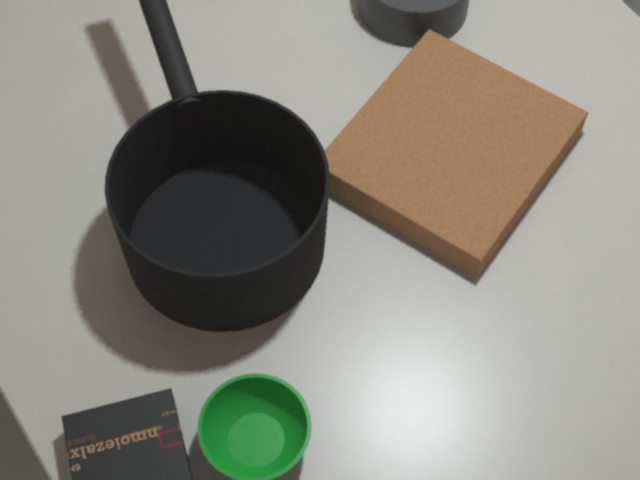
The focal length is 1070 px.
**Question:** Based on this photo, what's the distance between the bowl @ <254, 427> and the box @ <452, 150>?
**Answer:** Roughly 28.9 centimeters

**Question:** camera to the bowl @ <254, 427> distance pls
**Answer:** Roughly 80.3 centimeters

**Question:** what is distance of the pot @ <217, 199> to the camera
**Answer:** Roughly 90.7 centimeters

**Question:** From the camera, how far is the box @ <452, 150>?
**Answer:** Roughly 90.6 centimeters

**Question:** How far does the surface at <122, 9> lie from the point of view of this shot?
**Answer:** Roughly 102.2 centimeters

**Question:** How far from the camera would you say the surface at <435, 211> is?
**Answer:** Roughly 87.4 centimeters

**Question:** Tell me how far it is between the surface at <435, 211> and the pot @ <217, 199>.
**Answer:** Roughly 18.4 centimeters

